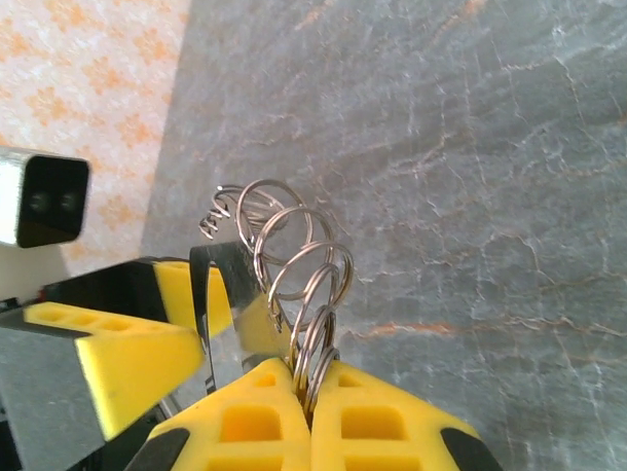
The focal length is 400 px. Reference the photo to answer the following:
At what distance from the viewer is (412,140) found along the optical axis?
0.225 m

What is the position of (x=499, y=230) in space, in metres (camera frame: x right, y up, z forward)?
(0.082, 0.002, 0.177)

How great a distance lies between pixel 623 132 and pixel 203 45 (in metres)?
0.529

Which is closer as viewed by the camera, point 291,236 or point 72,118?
point 291,236

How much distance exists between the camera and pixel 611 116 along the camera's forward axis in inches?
5.87

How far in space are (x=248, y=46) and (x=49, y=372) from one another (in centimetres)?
38.5

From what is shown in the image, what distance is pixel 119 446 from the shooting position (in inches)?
16.13

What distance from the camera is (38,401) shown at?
0.129 m

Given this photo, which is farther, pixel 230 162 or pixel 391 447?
pixel 230 162

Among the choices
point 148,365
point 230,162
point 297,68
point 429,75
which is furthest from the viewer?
point 230,162

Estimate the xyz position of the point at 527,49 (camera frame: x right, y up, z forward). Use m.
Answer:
(0.096, 0.083, 0.178)

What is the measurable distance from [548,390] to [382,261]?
0.102 m

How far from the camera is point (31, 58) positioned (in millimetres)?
578

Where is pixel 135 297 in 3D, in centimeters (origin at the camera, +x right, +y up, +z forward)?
(-10.4, -3.6, 23.4)

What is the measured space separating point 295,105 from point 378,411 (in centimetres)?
29.5

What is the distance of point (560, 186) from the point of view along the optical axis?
0.524 feet

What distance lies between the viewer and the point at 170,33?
0.680 meters

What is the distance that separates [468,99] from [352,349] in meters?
0.151

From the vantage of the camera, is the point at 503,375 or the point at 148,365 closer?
the point at 148,365

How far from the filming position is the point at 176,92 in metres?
0.613

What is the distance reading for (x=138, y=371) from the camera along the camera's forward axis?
133 millimetres

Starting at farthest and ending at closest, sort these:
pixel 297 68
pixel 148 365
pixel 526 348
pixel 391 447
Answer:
pixel 297 68
pixel 526 348
pixel 148 365
pixel 391 447

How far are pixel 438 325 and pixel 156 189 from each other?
537 millimetres
